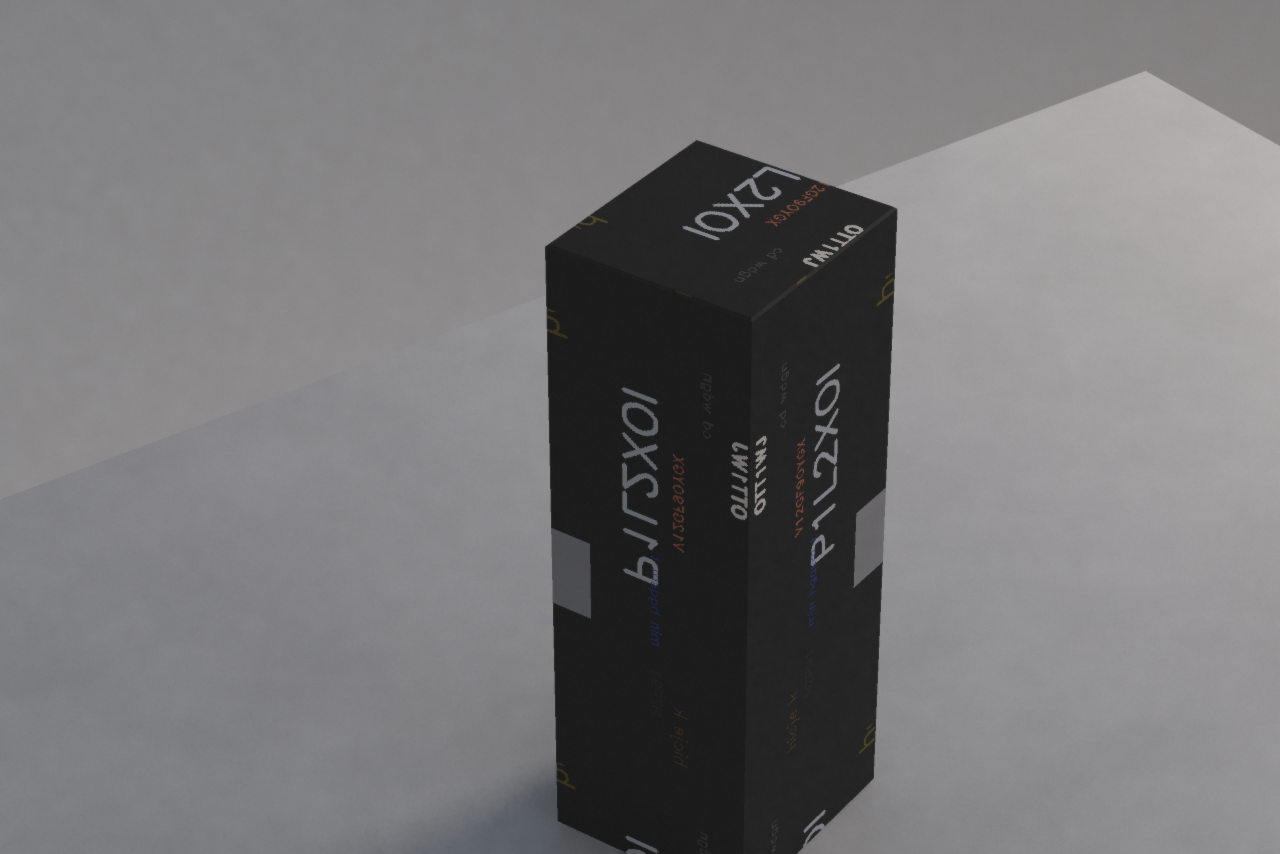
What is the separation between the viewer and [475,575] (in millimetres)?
1194

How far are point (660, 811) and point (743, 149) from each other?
185.5 cm

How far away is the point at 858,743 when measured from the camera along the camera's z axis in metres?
1.08

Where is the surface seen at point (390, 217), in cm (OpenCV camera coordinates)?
(-19.7, -16.5, 278.7)

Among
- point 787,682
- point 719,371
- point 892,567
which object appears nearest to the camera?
point 719,371

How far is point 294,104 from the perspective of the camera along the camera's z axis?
2.94 m

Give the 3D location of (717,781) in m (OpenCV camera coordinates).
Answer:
(0.023, 0.104, 1.033)

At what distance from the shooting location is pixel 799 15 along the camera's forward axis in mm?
3073

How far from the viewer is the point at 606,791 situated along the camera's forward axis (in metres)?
1.06

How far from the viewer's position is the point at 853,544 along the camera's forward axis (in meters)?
1.03

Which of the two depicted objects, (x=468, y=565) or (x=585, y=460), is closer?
(x=585, y=460)

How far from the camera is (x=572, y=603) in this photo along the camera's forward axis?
103.4 cm

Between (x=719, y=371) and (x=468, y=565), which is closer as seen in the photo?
(x=719, y=371)

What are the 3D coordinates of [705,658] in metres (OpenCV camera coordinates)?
(0.019, 0.066, 1.011)

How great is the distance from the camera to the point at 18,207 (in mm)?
2803

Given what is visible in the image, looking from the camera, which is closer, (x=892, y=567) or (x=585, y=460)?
(x=585, y=460)

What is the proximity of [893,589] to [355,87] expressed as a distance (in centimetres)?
184.1

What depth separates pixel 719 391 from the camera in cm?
95.8

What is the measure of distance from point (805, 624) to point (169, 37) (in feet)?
6.91

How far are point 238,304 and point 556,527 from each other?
168.4 cm

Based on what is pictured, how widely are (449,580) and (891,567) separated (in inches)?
5.88

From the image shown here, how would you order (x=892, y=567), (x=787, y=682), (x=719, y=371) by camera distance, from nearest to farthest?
(x=719, y=371), (x=787, y=682), (x=892, y=567)

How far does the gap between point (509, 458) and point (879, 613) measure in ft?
0.74
